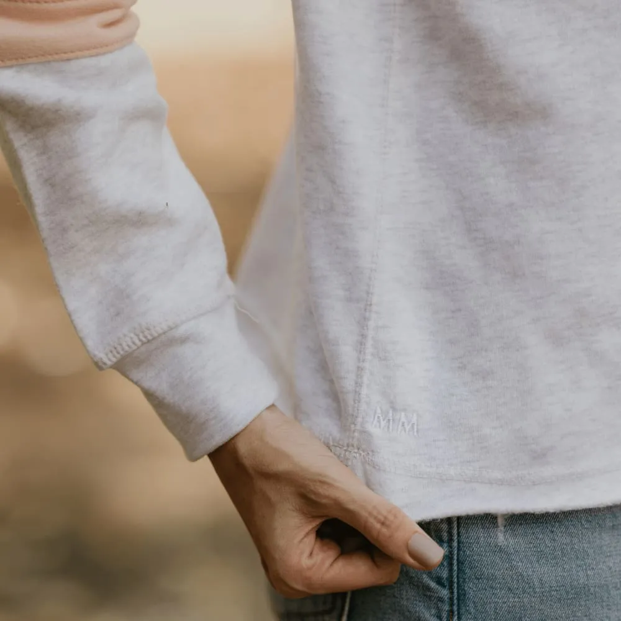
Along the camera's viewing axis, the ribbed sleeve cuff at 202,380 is 61.9 cm out.
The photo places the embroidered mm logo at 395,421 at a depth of 59.5 cm.
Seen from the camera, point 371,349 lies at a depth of 59.6 cm.
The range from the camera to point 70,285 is 60.2 cm.
